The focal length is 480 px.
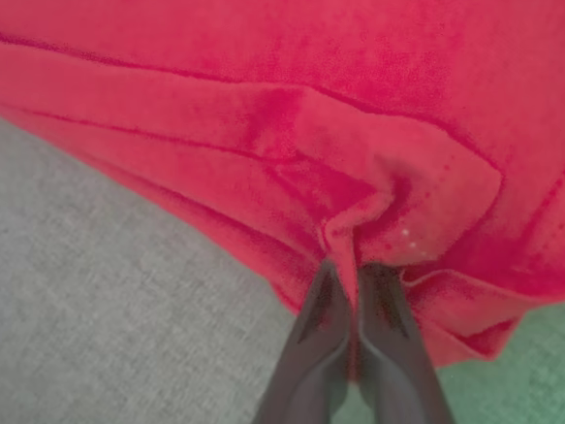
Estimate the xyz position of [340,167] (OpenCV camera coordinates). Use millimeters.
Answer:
(12, -9, 93)

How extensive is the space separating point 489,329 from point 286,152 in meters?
0.053

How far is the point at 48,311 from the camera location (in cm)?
12.5

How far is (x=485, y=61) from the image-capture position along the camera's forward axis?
0.087 meters

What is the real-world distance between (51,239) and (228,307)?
4.9cm

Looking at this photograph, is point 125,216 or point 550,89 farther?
point 125,216

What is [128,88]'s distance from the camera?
110 mm

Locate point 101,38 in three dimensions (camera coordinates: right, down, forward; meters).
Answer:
(-0.043, -0.041, 0.116)

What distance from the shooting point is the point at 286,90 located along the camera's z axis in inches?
3.85

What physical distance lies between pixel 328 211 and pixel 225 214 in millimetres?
23

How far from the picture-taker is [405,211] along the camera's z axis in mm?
89

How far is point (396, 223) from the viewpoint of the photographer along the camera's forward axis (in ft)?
0.293

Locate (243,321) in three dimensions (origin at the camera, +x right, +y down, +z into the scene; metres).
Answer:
(-0.008, 0.024, 0.107)

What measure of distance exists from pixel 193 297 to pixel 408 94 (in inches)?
2.52

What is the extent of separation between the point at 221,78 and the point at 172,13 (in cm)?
2.1

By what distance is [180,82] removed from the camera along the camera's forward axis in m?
0.106

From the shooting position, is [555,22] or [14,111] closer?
[555,22]

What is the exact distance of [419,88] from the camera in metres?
0.091

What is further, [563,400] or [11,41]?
[11,41]

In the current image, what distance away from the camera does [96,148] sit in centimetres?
11.3

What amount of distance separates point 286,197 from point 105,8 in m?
0.065
